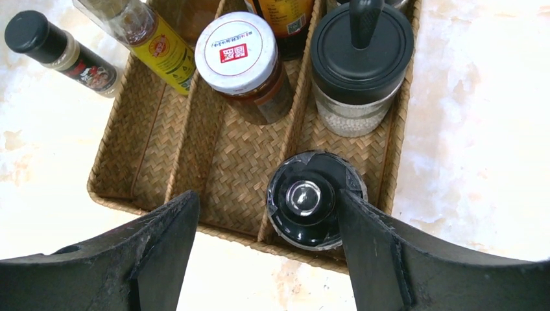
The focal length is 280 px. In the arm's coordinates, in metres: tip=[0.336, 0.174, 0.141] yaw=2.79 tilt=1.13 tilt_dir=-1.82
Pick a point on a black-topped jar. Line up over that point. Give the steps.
Black-topped jar: at (363, 38)
Where the gripper would land: (272, 198)
Offset right in the picture ≈ 0.054 m
Offset up in the picture ≈ 0.087 m
Picture right, in the arm's axes = (cos(yaw), sin(yaw)) = (cos(2.79), sin(2.79)) = (-0.939, 0.344)
Picture up, in the arm's axes = (-sin(yaw), cos(yaw)) = (-0.344, -0.939)
Move = offset right * picture right + offset up * picture up = 0.054 * (-0.939, 0.344) + 0.087 * (-0.344, -0.939) = (-0.081, -0.063) m
Target = tip + move = (0.336, 0.174) + (-0.081, -0.063) = (0.255, 0.111) m
Distance to move = sqrt((-0.081)^2 + (-0.063)^2) = 0.103 m
Already lined up (within 0.02 m)? 0.103 >= 0.02, so no
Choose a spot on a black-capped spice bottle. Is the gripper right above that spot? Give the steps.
Black-capped spice bottle: at (35, 38)
Where the gripper would land: (272, 198)
Offset right in the picture ≈ -0.208 m
Offset up in the picture ≈ 0.140 m
Picture right, in the arm's axes = (cos(yaw), sin(yaw)) = (cos(2.79), sin(2.79)) = (-0.939, 0.344)
Picture up, in the arm's axes = (-sin(yaw), cos(yaw)) = (-0.344, -0.939)
Move = offset right * picture right + offset up * picture up = -0.208 * (-0.939, 0.344) + 0.140 * (-0.344, -0.939) = (0.147, -0.203) m
Target = tip + move = (0.336, 0.174) + (0.147, -0.203) = (0.483, -0.029) m
Distance to move = sqrt(0.147^2 + (-0.203)^2) = 0.251 m
Lined up (within 0.02 m)? 0.251 >= 0.02, so no
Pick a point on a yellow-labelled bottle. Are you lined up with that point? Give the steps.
Yellow-labelled bottle: at (126, 19)
Where the gripper would land: (272, 198)
Offset right in the picture ≈ -0.101 m
Offset up in the picture ≈ 0.125 m
Picture right, in the arm's axes = (cos(yaw), sin(yaw)) = (cos(2.79), sin(2.79)) = (-0.939, 0.344)
Picture up, in the arm's axes = (-sin(yaw), cos(yaw)) = (-0.344, -0.939)
Move = offset right * picture right + offset up * picture up = -0.101 * (-0.939, 0.344) + 0.125 * (-0.344, -0.939) = (0.052, -0.152) m
Target = tip + move = (0.336, 0.174) + (0.052, -0.152) = (0.388, 0.022) m
Distance to move = sqrt(0.052^2 + (-0.152)^2) = 0.161 m
Lined up (within 0.02 m)? 0.161 >= 0.02, so no
